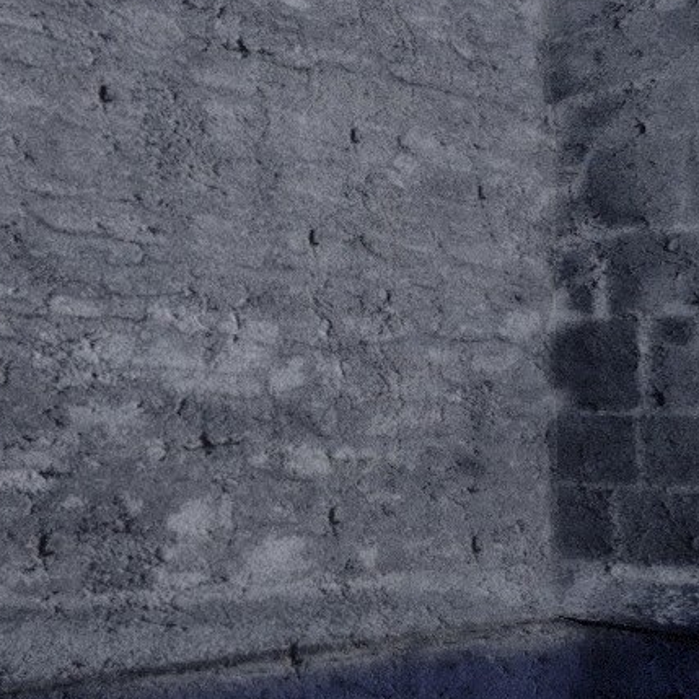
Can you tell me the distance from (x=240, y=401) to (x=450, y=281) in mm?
1088

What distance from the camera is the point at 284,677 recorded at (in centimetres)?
166

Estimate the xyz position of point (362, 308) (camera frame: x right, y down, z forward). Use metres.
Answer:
(0.06, -0.16, 2.22)

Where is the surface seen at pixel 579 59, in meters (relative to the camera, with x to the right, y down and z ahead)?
(1.18, -1.47, 2.77)

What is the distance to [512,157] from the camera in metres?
2.64

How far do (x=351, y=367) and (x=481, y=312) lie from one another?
701mm

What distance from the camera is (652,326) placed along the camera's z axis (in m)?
2.34

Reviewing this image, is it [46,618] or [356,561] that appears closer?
[46,618]

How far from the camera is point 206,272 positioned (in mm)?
2039

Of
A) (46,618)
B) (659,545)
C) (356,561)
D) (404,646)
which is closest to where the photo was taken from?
(46,618)

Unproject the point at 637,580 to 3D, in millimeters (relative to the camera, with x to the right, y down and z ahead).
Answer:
(1226, 986, 2097)

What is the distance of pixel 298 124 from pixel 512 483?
5.94 ft

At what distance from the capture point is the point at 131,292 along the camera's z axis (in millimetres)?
1937

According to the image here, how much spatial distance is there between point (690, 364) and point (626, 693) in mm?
1407

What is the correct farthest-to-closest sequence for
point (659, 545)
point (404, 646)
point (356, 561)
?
point (659, 545), point (356, 561), point (404, 646)

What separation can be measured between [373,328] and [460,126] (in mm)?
1120

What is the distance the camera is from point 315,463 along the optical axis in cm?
202

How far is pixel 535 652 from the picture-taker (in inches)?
77.6

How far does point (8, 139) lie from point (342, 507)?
178 centimetres

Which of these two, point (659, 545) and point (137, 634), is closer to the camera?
point (137, 634)

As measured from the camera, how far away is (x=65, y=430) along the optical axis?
1.78 metres

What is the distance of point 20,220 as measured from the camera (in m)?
1.87
